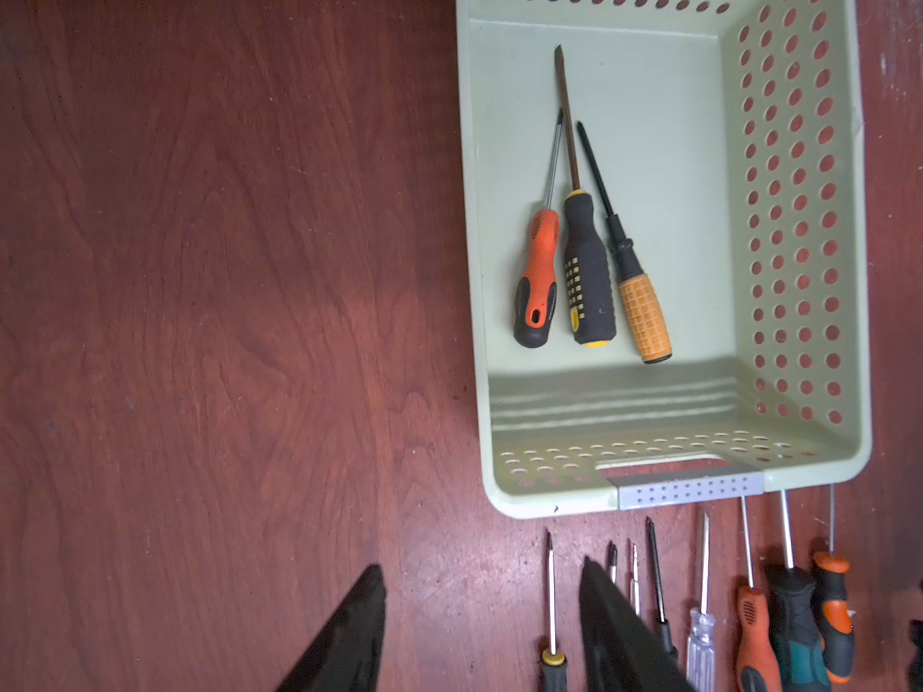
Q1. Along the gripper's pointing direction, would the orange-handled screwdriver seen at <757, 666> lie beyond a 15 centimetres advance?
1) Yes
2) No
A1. 2) No

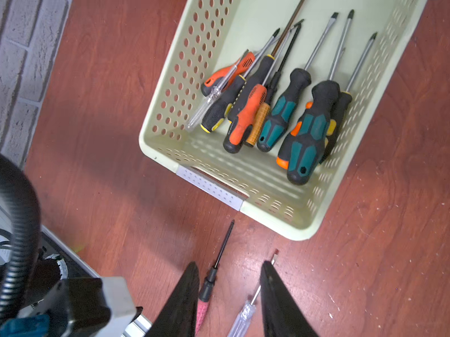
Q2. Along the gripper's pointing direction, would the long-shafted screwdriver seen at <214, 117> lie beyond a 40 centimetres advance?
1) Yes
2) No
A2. 2) No

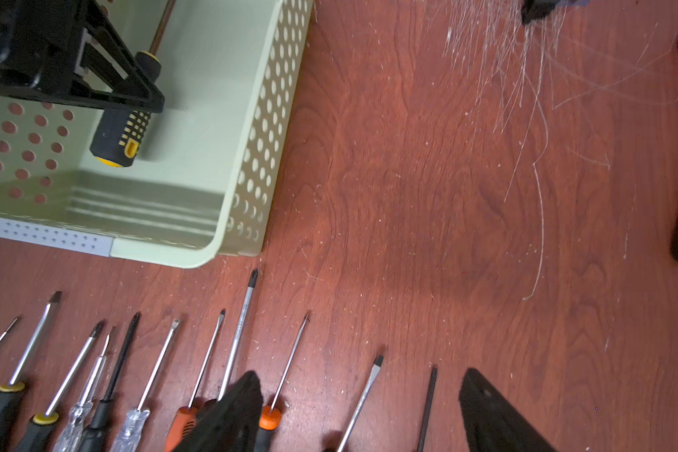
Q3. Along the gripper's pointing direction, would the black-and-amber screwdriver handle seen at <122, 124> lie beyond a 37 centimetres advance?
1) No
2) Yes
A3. 1) No

